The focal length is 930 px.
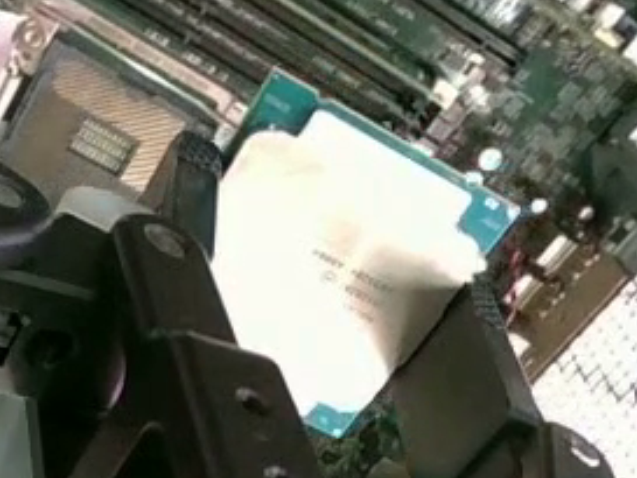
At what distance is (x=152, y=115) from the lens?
1.004 feet

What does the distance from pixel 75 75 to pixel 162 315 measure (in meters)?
0.219

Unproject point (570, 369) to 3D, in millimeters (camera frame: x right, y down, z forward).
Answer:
(83, 43, 310)

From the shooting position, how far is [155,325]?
0.094 meters

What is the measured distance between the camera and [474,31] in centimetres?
30.1

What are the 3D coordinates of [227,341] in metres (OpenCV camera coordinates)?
(-0.010, 0.011, 0.098)

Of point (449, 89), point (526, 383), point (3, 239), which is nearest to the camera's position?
point (3, 239)

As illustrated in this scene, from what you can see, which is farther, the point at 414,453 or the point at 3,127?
the point at 3,127

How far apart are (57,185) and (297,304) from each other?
0.617 ft

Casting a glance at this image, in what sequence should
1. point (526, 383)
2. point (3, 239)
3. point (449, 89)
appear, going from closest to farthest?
point (3, 239) < point (526, 383) < point (449, 89)

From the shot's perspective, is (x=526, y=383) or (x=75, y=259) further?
(x=526, y=383)

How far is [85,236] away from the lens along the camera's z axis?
0.115 metres

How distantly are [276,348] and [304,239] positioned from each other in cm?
2.0

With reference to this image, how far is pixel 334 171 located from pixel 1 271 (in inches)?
2.25

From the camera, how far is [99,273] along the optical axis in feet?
0.359

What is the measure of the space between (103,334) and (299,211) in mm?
46

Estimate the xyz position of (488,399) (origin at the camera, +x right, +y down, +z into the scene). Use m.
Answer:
(0.024, 0.023, 0.134)

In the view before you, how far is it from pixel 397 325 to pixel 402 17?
0.167 metres

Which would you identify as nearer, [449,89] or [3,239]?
[3,239]

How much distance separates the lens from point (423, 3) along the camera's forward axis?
296mm

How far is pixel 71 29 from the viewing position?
29.0 cm

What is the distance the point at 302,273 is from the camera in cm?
14.8

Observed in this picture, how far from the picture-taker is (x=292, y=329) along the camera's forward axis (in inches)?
5.97
